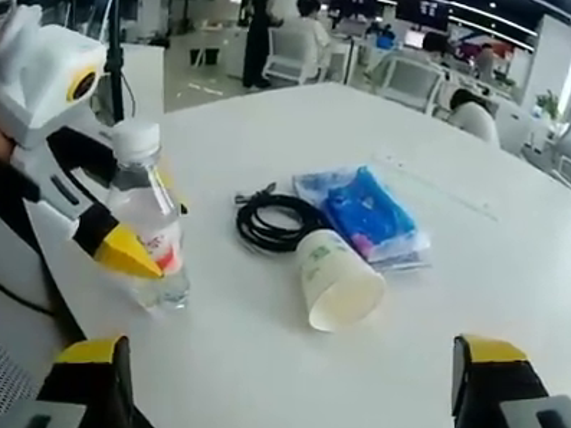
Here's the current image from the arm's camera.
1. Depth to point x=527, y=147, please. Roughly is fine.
Approx. 2214 mm.
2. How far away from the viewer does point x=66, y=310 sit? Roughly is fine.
Approx. 240 mm.
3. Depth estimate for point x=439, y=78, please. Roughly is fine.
Approx. 1989 mm.
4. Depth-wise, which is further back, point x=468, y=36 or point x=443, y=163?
Point x=468, y=36.
